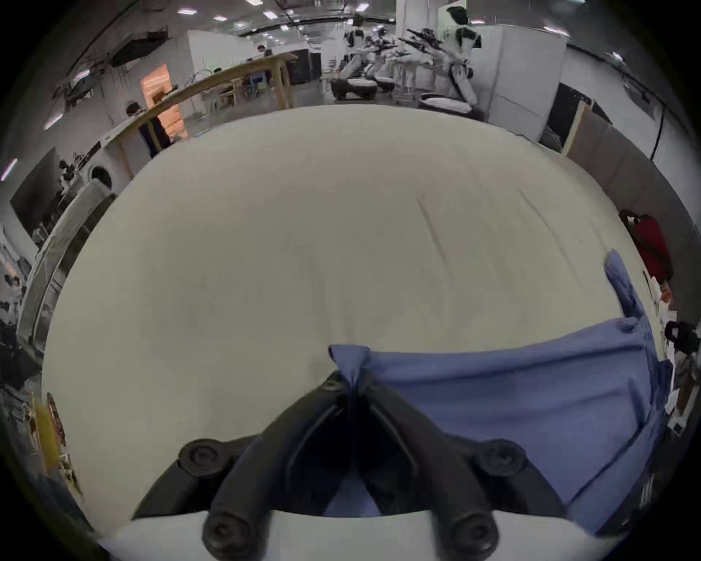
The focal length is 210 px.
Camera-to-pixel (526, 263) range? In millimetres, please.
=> 166 mm.
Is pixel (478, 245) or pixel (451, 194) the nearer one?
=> Pixel (478, 245).
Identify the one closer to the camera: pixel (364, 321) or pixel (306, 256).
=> Pixel (364, 321).
